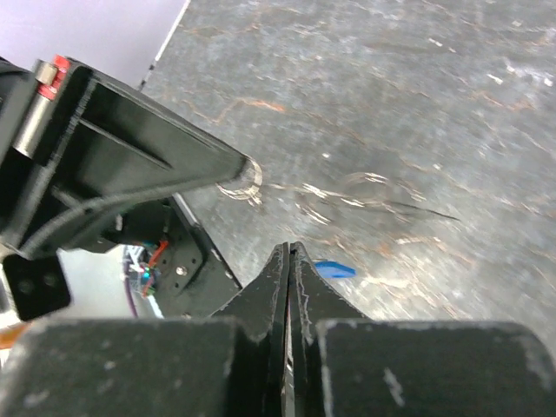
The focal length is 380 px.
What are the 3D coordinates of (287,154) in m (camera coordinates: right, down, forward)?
(0.011, -0.056, 0.386)

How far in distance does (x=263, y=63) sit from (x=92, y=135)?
282 millimetres

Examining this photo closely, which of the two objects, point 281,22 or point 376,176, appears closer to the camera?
point 376,176

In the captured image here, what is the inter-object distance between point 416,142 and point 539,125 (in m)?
0.08

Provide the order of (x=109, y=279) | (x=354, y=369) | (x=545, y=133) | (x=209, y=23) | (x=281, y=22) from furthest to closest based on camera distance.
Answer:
(x=109, y=279) → (x=209, y=23) → (x=281, y=22) → (x=545, y=133) → (x=354, y=369)

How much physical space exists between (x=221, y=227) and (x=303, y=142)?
0.453 feet

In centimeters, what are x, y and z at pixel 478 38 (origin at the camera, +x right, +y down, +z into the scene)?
(15.5, -13.1, 28.2)

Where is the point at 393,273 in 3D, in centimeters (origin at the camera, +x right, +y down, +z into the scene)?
(9.2, 5.1, 29.5)

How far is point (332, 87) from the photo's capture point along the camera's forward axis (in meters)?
0.36

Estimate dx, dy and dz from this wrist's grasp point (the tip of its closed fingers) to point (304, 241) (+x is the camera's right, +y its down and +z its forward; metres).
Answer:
(0.021, 0.013, 0.205)

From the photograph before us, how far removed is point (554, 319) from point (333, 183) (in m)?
0.19

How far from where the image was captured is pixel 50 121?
0.18 m

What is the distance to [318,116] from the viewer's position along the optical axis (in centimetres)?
36.9

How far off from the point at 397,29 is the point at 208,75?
0.849 feet

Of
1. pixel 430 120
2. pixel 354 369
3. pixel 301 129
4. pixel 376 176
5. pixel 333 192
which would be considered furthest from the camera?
pixel 301 129

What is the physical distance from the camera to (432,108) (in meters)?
0.30

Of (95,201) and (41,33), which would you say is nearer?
(95,201)

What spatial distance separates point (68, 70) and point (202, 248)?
288 millimetres

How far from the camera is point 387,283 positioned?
0.30m

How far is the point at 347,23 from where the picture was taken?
364 millimetres

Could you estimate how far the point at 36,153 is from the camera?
18.1 centimetres

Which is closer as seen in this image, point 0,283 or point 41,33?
point 0,283

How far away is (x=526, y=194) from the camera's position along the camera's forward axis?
24.4cm

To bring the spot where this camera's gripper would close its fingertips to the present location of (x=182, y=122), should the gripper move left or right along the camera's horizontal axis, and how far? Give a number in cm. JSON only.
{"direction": "left", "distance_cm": 5.2}

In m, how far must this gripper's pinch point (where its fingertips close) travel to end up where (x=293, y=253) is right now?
0.02

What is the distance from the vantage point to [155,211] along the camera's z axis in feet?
1.52

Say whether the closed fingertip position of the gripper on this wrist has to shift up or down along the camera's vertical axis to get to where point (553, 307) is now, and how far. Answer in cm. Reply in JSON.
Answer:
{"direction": "down", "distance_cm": 4.5}
